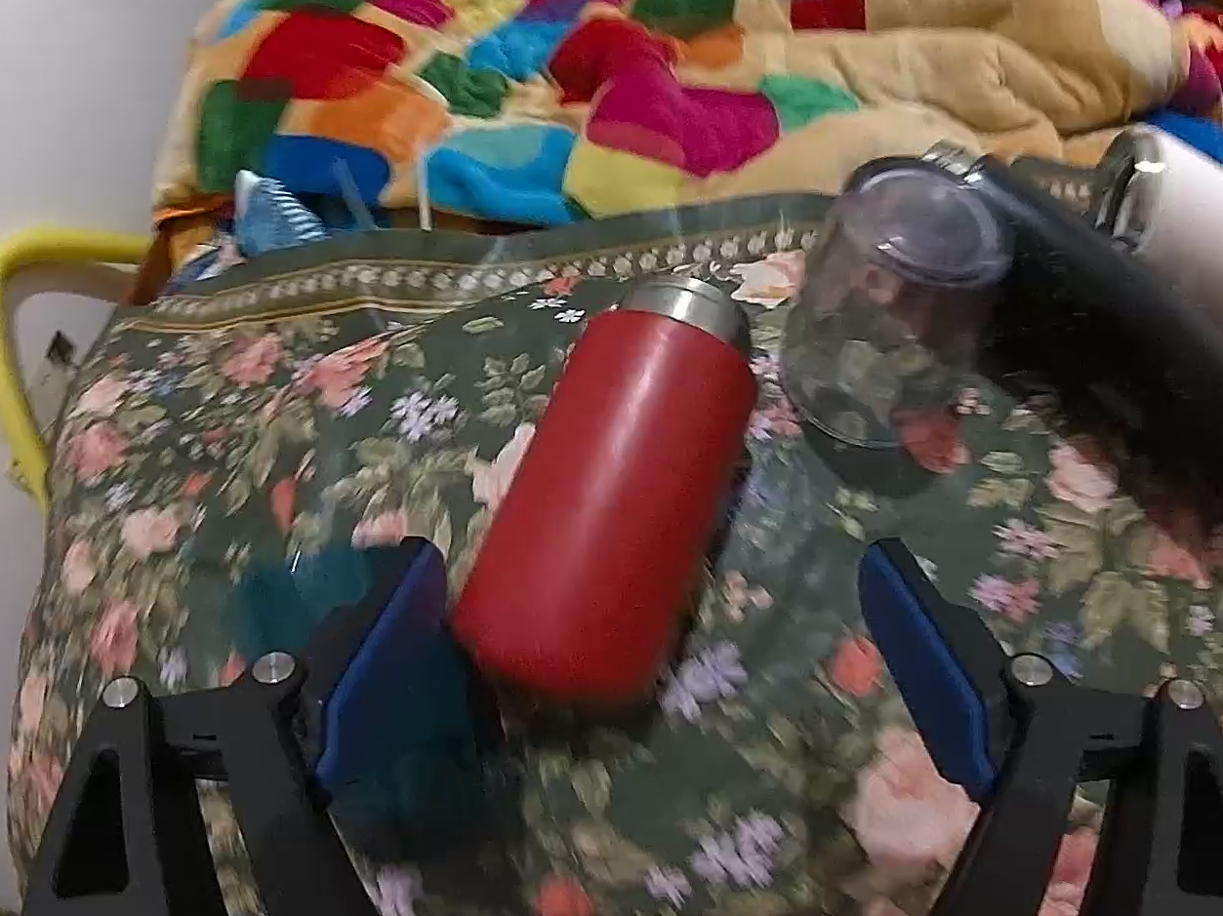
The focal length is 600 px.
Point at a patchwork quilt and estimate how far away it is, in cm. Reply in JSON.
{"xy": [651, 81], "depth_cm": 44.4}
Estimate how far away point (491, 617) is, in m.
0.137
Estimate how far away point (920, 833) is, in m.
0.136
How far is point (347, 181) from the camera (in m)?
0.401
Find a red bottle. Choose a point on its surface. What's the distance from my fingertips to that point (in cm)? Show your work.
Where the fingertips would meet: at (650, 543), depth ≈ 13.1 cm
Red bottle: at (612, 500), depth ≈ 15.1 cm
Ahead = object depth - fingertip depth = 15.1 - 13.1 = 2.0 cm
Right of the fingertips ≈ -1.0 cm
Down from the fingertips ≈ -0.6 cm
Straight-line distance = √(ahead² + right² + down²) = √(2.0² + (-1.0)² + (-0.6)²) = 2.3 cm
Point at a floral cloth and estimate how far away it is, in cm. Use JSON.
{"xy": [212, 442], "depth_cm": 31.4}
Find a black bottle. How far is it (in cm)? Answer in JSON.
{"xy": [1139, 364], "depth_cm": 16.4}
